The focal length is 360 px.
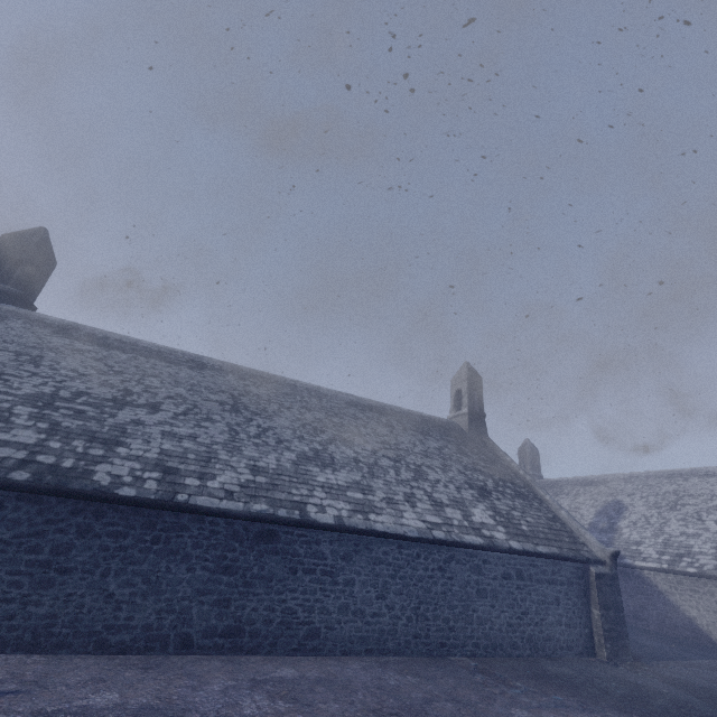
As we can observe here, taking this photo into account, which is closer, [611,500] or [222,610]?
[222,610]

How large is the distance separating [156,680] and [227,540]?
269cm

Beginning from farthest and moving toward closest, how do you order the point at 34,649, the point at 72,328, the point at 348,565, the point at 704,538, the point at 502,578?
1. the point at 704,538
2. the point at 72,328
3. the point at 502,578
4. the point at 348,565
5. the point at 34,649

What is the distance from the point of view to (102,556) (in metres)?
7.65

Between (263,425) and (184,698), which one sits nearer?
(184,698)

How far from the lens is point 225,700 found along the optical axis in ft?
19.7

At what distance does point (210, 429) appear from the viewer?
11430 millimetres

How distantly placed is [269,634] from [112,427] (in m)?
6.71

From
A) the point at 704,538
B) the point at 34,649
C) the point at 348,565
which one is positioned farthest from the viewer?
the point at 704,538

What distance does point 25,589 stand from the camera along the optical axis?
23.0 ft

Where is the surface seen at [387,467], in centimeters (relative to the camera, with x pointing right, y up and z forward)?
(106, -407, 1334)

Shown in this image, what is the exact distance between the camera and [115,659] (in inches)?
276

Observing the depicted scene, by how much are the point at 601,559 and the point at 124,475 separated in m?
15.7

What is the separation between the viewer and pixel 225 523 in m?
8.79

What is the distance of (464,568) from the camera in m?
10.9

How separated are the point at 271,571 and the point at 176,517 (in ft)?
8.73

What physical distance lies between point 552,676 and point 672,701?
2.60 meters

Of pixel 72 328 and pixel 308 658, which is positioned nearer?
pixel 308 658

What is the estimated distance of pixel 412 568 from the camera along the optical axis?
1028 centimetres

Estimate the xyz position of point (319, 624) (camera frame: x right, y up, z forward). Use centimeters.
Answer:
(-95, -657, 885)

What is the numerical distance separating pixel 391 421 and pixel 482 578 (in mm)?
7729

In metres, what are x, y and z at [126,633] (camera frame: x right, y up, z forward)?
(-4.79, -5.66, 7.38)

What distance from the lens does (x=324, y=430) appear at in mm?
14109
